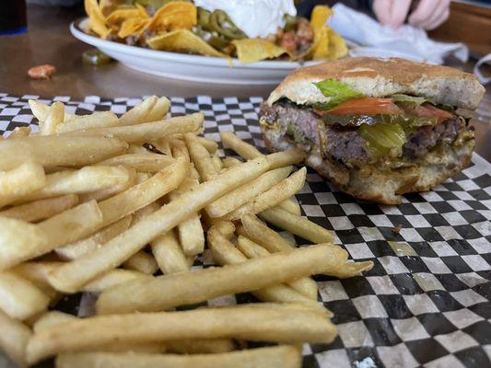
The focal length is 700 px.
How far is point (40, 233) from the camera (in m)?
0.296
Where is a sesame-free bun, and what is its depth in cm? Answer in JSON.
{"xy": [383, 81], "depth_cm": 39.9}
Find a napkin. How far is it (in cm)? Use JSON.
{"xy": [391, 38], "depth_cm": 69.4}
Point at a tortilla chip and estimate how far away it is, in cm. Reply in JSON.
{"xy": [182, 43], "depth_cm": 53.9}
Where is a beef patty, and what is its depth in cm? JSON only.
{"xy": [349, 136], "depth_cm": 39.8}
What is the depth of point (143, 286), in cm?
30.0
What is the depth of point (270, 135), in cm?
43.9
